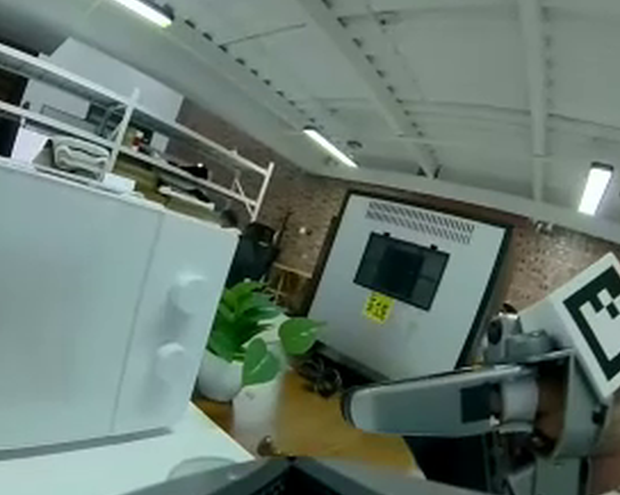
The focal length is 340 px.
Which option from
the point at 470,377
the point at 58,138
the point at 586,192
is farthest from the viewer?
the point at 586,192

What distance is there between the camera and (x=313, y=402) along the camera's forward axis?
663 mm

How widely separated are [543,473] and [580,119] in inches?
141.05

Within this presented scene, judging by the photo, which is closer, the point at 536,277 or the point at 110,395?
the point at 110,395

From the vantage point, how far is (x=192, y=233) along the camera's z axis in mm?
322

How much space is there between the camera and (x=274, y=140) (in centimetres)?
467.2

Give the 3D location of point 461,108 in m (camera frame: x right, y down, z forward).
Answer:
(1.522, -1.419, 3.318)

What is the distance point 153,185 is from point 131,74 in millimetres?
1734

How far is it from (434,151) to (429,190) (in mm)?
545

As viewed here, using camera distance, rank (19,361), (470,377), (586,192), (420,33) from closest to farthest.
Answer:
(470,377) → (19,361) → (420,33) → (586,192)

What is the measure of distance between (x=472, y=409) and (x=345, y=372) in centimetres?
68.0

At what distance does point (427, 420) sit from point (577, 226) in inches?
195.82

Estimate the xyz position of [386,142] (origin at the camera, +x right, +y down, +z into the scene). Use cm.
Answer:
(107.5, -148.4, 482.7)

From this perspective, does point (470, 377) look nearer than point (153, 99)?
Yes

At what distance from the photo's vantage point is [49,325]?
0.743 ft

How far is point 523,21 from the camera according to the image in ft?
5.804

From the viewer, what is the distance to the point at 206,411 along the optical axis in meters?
0.485

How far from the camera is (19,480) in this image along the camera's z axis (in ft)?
0.630

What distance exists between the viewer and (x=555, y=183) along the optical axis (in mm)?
3903

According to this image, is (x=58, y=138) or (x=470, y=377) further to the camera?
(x=58, y=138)

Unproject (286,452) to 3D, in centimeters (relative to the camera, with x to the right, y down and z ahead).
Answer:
(-3.1, 30.0, 44.7)

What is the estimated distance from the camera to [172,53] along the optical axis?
11.340 ft

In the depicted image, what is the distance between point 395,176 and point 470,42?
2.703 metres
